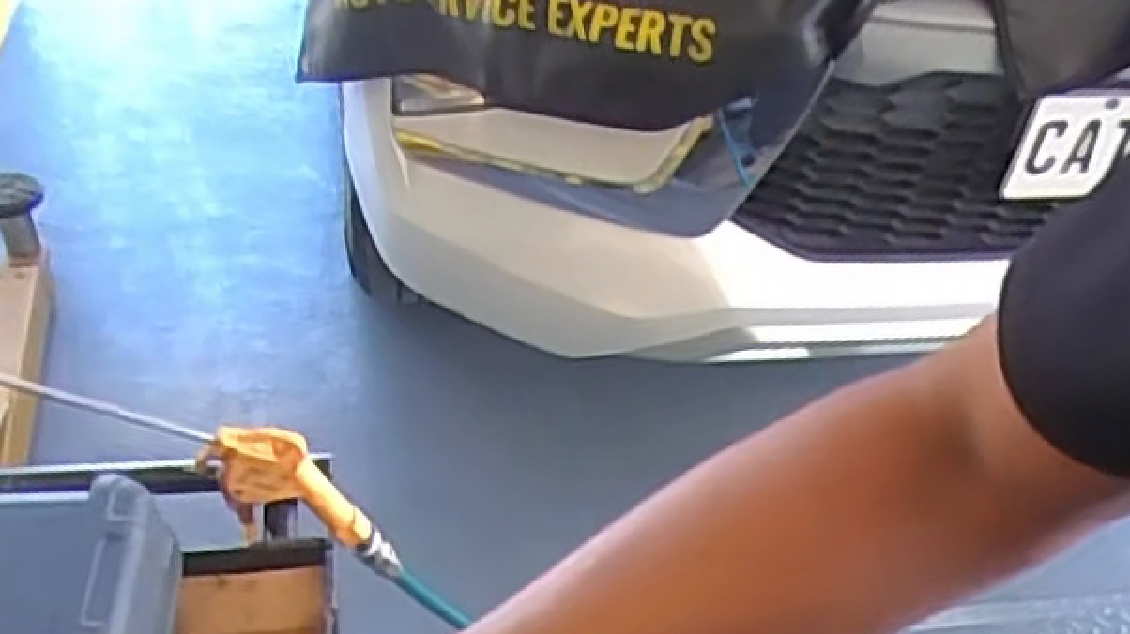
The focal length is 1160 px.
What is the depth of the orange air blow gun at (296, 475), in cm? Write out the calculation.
Edges: (198, 459), (392, 546)
Physical size ~ 13.7 cm
Size in the image = sqrt((392 - 198)**2 + (546 - 459)**2) = 213 px
Depth = focal length * physical size / size in the image = 1160 * 13.7 / 213 = 74.6 cm
